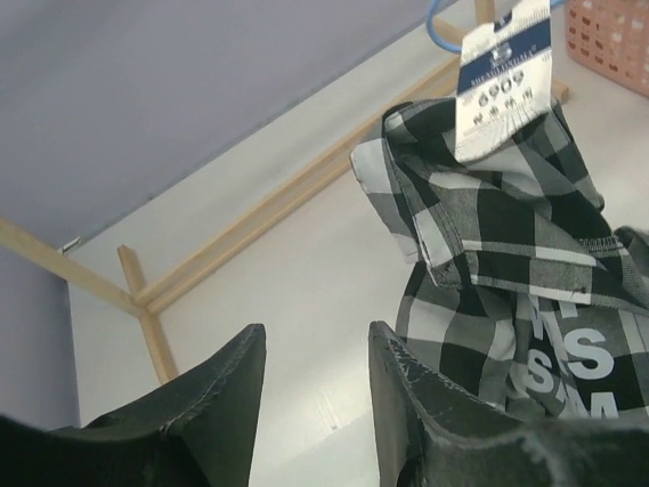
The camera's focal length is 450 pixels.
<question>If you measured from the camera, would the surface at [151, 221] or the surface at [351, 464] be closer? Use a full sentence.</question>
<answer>Looking at the surface at [151, 221] and the surface at [351, 464], the camera sits closer to the surface at [351, 464].</answer>
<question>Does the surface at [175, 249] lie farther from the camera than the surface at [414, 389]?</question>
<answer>yes</answer>
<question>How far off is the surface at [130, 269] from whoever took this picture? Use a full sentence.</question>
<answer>Relative to the camera, the surface at [130, 269] sits at a depth of 66cm.</answer>
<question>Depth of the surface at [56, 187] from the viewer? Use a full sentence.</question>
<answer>Measured from the camera, the surface at [56, 187] is 71cm away.</answer>
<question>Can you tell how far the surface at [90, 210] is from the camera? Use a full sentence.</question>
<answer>The depth of the surface at [90, 210] is 77cm.</answer>
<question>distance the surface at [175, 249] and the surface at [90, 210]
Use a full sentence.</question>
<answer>A straight line from the surface at [175, 249] to the surface at [90, 210] would be 21cm long.</answer>
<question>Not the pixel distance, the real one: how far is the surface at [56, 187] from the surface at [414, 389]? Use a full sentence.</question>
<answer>The surface at [56, 187] and the surface at [414, 389] sit about 78cm from each other.</answer>
